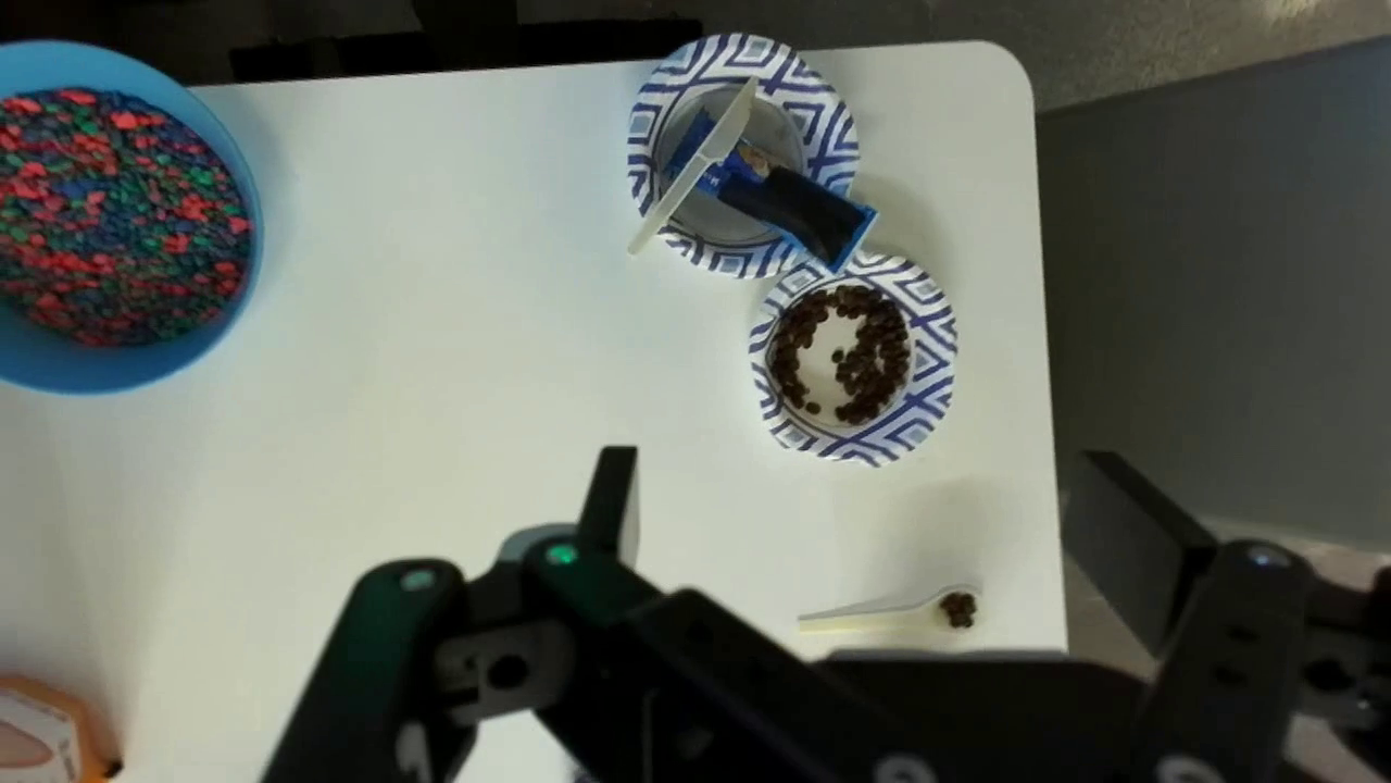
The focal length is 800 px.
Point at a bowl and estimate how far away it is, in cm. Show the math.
Position in the image: (120, 369)
Endpoints: (131, 59), (131, 388)
Apparent size = 388 − 59 = 329 px
Real size ≈ 17.2 cm
Depth = focal length × real size ÷ apparent size = 800 × 17.2 ÷ 329 = 41.8 cm
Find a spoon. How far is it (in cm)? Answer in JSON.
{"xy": [881, 620], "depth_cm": 57.7}
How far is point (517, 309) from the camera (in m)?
0.50
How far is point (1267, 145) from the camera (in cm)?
70.4
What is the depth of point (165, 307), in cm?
46.5
